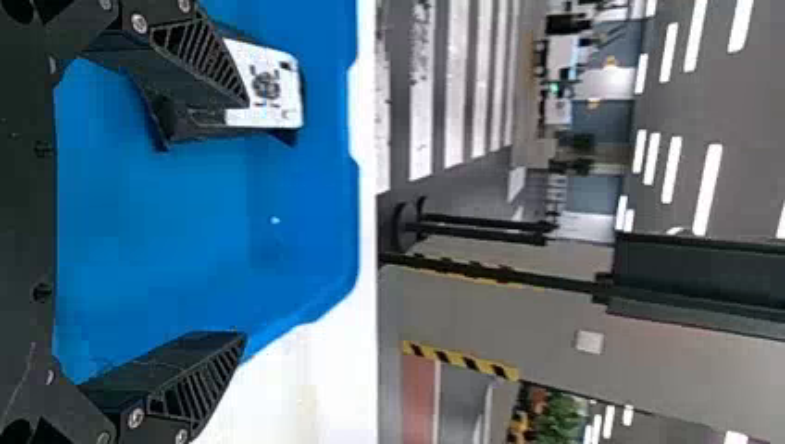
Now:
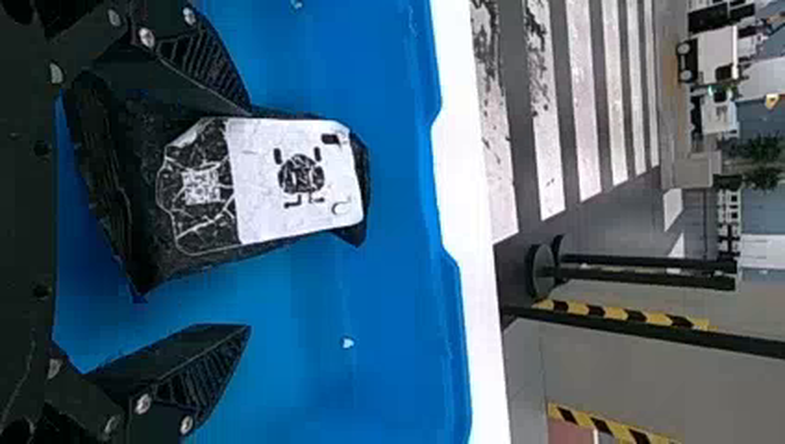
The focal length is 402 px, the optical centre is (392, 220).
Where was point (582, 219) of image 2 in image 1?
[444, 184]
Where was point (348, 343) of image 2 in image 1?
[275, 220]
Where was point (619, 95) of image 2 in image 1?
[484, 78]
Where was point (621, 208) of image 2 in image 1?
[476, 178]
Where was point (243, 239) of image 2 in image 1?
[228, 121]
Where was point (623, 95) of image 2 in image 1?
[487, 79]
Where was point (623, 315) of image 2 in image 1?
[465, 262]
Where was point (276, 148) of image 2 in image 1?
[252, 65]
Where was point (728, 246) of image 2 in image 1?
[552, 220]
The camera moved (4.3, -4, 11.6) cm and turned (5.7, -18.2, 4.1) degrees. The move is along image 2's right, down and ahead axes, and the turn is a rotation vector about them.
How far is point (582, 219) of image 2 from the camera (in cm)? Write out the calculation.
Same point in image 1: (444, 184)
Lens distortion: small
Without the rotation = (444, 184) rotated by (-5.7, 18.2, -4.1) degrees = (582, 214)
Parallax in y = 214 - 219 = -5 px, too small to triangulate
Depth by eye ≈ 299.0 cm
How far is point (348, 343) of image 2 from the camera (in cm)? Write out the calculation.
Same point in image 1: (275, 220)
Lens distortion: small
Without the rotation = (275, 220) rotated by (-5.7, 18.2, -4.1) degrees = (407, 263)
Parallax in y = 263 - 343 = -80 px
Pixels from centre = 263 - 220 = 43 px
Depth = (focal length × move down - pixels from centre × move ahead) / parallax = (402 × (-4) - 43 × 11.6) / (-80) = (-1608 - 498.8) / (-80) = -2106.8 / (-80) = 26.3 cm
